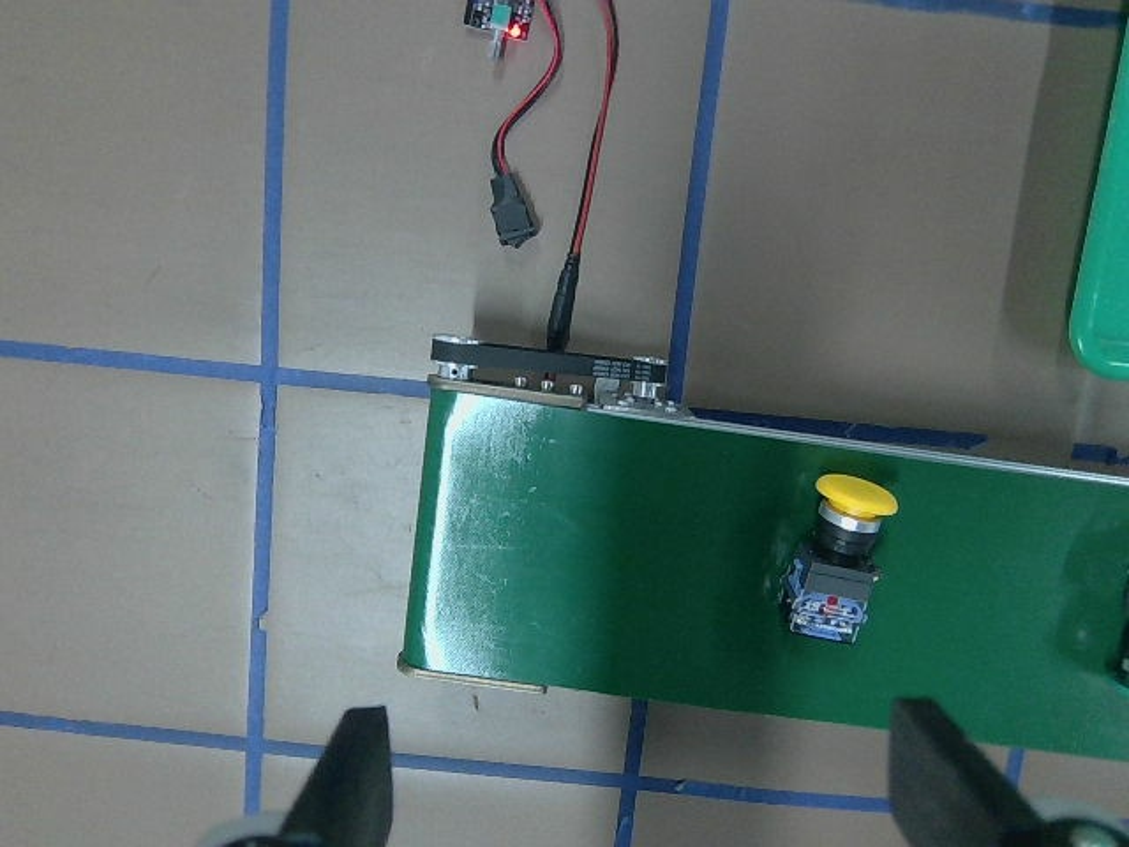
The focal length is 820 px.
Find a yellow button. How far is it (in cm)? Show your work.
Pixel: (856, 498)
Edge pixels: (818, 485), (896, 511)
Size in the image = sqrt((896 - 818)^2 + (511 - 485)^2) = 82 px
Physical size ≈ 3.8 cm
Depth = focal length * physical size / size in the image = 820 * 3.8 / 82 = 38.0 cm
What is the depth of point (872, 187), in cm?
45.9
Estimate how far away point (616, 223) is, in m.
0.464
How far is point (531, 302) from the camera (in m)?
0.472
